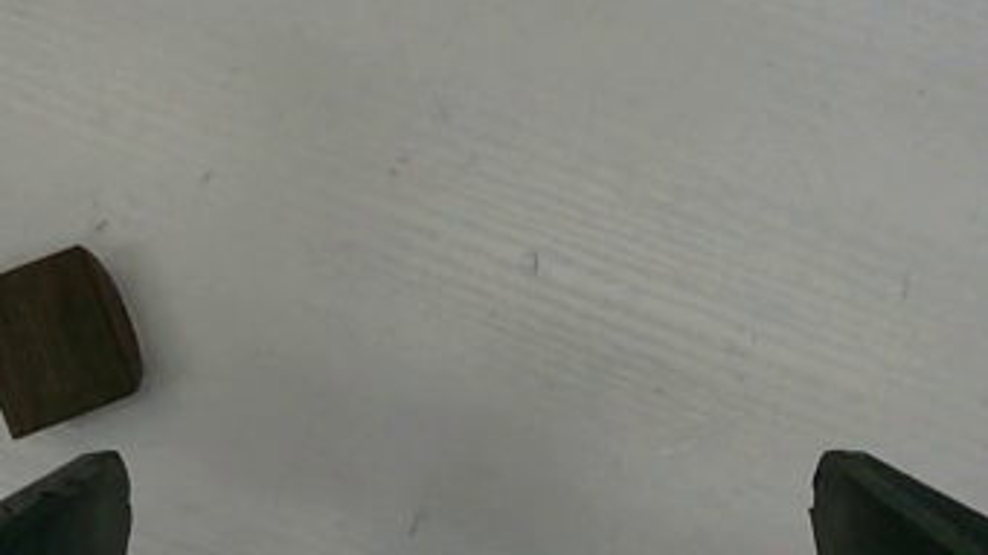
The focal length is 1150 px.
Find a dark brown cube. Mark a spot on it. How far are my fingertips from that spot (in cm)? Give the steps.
Where the fingertips would meet: at (477, 455), depth ≈ 14.9 cm
Dark brown cube: at (53, 335), depth ≈ 24.7 cm
Forward = object depth - fingertip depth = 24.7 - 14.9 = 9.8 cm
Right of the fingertips ≈ -9.3 cm
Down from the fingertips ≈ -1.4 cm
Total distance = √(forward² + right² + down²) = √(9.8² + (-9.3)² + (-1.4)²) = 13.6 cm
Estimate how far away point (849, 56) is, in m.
0.264
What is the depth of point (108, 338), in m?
0.247
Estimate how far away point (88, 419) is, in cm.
26.1
